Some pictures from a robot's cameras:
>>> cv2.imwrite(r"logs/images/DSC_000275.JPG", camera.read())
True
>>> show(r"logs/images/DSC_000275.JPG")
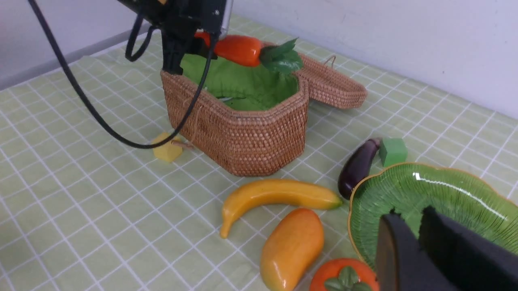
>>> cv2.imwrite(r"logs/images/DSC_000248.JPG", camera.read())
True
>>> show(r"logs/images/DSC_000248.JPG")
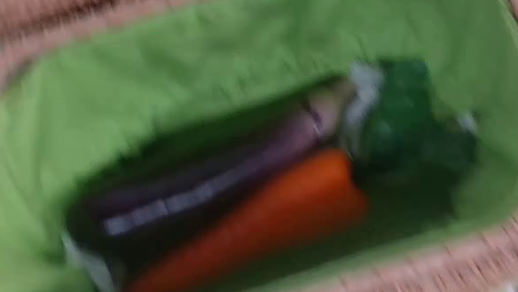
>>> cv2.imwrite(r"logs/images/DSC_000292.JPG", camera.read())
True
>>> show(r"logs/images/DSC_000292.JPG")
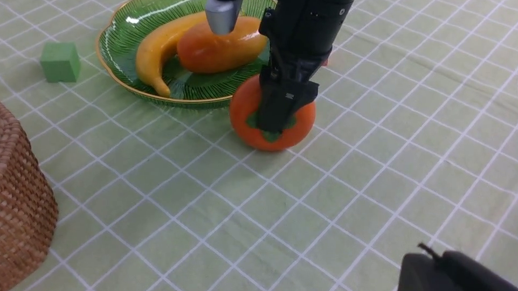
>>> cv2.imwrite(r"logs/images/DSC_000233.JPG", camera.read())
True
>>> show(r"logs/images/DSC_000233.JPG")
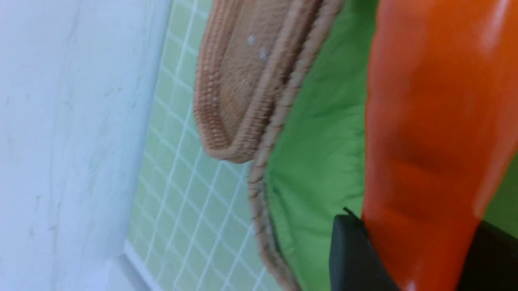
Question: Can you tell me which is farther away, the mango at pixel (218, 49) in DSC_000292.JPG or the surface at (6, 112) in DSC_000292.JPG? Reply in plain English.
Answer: The mango at pixel (218, 49) in DSC_000292.JPG is farther.

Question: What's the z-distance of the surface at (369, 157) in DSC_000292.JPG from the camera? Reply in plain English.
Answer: The surface at (369, 157) in DSC_000292.JPG sits about 53.5 cm away.

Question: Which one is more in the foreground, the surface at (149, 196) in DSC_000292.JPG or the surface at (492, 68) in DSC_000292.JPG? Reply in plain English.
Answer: Looks like the surface at (149, 196) in DSC_000292.JPG.

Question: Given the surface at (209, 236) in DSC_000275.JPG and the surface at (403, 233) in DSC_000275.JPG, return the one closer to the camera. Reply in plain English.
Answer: That's the surface at (403, 233) in DSC_000275.JPG.

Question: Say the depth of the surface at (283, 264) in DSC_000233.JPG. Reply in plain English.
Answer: 23.0 cm or so.

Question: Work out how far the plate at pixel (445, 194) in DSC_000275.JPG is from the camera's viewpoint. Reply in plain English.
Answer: Its depth is about 56.6 cm.

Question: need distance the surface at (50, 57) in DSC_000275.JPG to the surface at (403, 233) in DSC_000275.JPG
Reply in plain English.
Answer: 106.6 cm or so.

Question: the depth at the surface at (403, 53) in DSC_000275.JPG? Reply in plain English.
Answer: Estimated at 82.8 cm.

